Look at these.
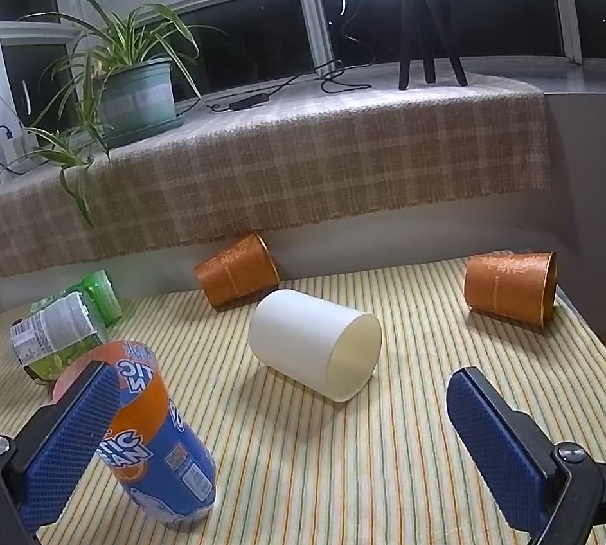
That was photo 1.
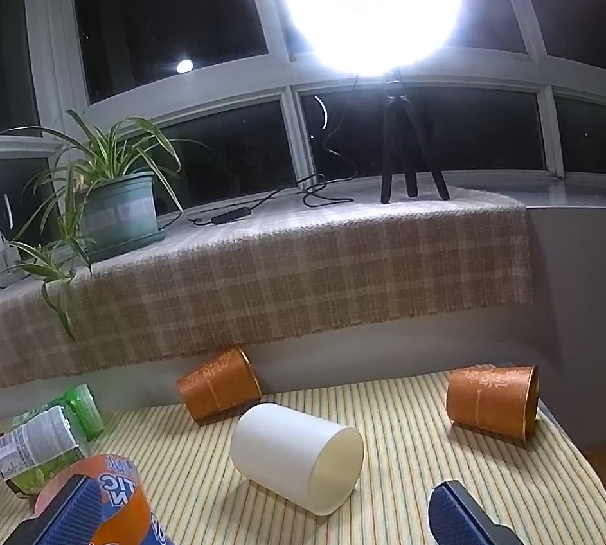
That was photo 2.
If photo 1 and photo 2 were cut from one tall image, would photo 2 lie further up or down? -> Up
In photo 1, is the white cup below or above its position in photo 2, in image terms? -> Above
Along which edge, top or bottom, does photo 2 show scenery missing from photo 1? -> Top
